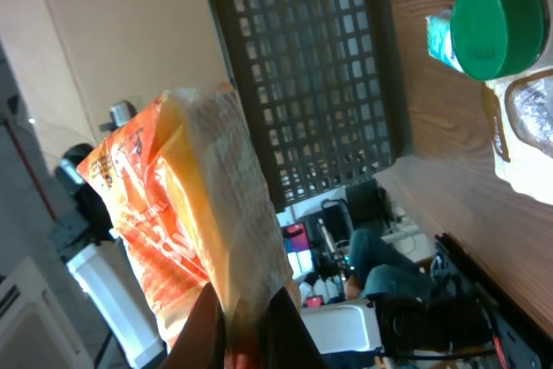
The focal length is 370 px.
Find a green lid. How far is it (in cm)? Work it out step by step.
Position in the image: (497, 18)
Edges: (453, 36), (546, 15)
Span in the image = √((546 - 453)² + (36 - 15)²) = 95 px
True span ≈ 5.8 cm
Depth = focal length × true span / span in the image = 370 × 5.8 / 95 = 22.6 cm
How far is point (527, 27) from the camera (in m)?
0.22
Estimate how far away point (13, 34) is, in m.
0.81
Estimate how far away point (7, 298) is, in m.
1.69
